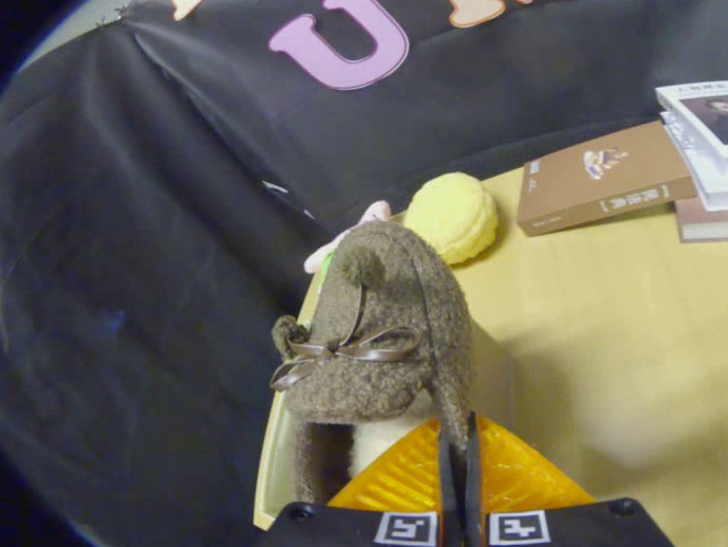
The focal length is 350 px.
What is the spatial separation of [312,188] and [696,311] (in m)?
0.980

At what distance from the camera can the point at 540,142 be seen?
0.677m

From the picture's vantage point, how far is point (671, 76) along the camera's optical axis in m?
0.382

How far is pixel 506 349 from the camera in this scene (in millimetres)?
392

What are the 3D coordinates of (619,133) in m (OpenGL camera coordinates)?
(0.382, 0.268, -0.397)

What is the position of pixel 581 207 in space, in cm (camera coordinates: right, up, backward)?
(28.3, 10.6, -38.8)

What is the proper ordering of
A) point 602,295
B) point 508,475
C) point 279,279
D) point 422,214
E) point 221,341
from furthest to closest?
point 279,279 → point 221,341 → point 422,214 → point 602,295 → point 508,475

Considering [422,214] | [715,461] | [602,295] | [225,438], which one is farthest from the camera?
[225,438]

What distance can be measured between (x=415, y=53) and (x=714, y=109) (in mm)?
592

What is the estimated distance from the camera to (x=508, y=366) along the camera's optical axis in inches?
14.22

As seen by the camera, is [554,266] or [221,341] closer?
[554,266]

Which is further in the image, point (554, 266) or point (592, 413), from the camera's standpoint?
point (554, 266)

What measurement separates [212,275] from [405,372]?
28.77 inches

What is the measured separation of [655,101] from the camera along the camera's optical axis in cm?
45.4

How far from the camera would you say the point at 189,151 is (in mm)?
787

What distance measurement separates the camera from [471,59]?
573 mm

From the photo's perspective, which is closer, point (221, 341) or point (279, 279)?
point (221, 341)

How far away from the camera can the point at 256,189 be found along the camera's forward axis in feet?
3.087

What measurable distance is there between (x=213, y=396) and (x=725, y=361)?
0.832m

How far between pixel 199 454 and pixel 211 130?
0.905 metres

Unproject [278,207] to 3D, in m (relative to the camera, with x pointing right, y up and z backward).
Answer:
(-0.259, 0.216, -0.988)

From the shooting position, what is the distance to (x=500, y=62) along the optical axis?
556 mm

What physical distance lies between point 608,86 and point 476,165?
0.399 meters
